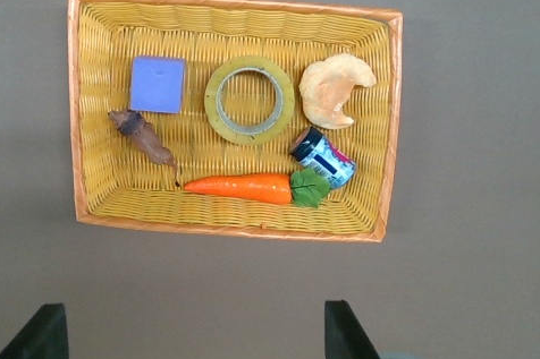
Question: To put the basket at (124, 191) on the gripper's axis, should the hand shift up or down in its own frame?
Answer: down

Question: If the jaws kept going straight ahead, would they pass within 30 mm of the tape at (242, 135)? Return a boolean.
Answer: false

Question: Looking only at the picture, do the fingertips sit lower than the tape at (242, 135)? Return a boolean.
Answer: true

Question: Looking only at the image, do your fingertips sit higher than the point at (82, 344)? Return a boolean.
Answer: true

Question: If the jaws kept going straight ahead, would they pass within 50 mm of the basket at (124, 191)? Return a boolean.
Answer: false

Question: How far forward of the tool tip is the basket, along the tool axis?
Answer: ~420 mm

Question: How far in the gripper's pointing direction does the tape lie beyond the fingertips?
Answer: ~414 mm

